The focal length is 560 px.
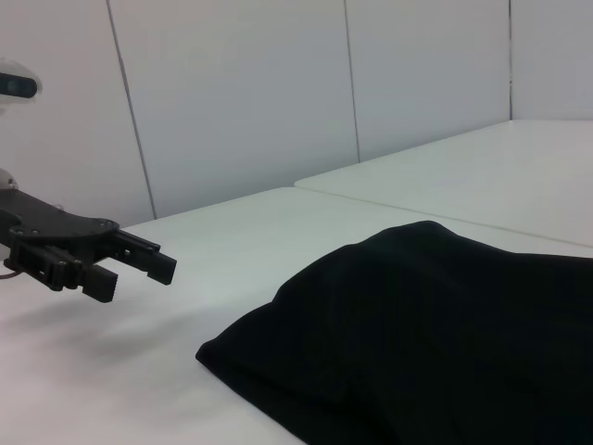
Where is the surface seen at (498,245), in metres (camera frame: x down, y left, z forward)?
(0.021, -0.189, 0.541)

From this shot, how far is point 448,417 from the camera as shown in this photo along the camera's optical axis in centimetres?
29.8

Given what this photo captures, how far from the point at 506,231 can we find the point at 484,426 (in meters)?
0.323

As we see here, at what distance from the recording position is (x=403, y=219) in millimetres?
660

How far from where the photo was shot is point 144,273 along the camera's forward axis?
595mm

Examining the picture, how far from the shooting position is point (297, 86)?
0.952 meters

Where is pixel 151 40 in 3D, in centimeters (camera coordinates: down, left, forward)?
(-26.6, 21.8, 82.0)

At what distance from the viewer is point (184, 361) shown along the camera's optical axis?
15.86 inches

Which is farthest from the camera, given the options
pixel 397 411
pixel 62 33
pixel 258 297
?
pixel 62 33

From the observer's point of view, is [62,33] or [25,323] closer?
[25,323]

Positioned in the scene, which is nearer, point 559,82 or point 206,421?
point 206,421

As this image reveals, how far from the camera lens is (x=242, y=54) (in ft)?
2.924

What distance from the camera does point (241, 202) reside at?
0.855m

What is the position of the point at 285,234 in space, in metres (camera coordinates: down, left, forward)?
(0.012, 0.019, 0.667)

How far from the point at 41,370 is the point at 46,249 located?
96mm

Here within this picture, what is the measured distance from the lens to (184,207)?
90.5 centimetres

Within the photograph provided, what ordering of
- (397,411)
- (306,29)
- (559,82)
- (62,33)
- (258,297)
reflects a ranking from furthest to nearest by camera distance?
(559,82) → (306,29) → (62,33) → (258,297) → (397,411)

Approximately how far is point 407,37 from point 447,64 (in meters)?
0.113

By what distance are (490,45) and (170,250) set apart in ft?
2.686

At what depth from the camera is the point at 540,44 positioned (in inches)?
44.18

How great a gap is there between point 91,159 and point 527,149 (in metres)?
0.687

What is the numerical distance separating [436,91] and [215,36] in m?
0.462
